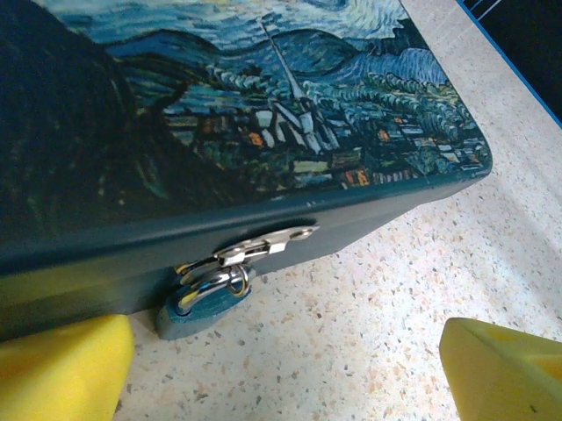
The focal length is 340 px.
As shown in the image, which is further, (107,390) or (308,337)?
(308,337)

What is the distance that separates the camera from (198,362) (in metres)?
0.11

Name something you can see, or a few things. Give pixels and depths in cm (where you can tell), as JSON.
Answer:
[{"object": "table", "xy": [395, 289], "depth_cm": 16.6}, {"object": "tin box", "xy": [262, 131]}, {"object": "silver hasp", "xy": [262, 246]}, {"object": "padlock", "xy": [204, 298]}]

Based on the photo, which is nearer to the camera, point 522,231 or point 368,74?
point 368,74

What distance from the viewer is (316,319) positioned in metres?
0.14

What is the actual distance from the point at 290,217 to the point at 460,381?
6.1 cm

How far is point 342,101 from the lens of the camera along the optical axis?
0.274 feet

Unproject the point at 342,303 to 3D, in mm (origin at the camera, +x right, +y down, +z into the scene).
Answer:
(26, 40, 147)

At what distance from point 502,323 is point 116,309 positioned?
20.5cm

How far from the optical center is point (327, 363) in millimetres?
131

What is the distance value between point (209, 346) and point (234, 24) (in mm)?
95

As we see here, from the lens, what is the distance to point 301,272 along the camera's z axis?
0.14 m

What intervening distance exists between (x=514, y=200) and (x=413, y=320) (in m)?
0.18

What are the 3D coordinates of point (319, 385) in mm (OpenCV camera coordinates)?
(14, 65, 125)

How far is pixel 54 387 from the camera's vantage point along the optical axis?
0.06m

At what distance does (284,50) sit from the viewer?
0.269ft

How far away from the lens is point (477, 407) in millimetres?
77
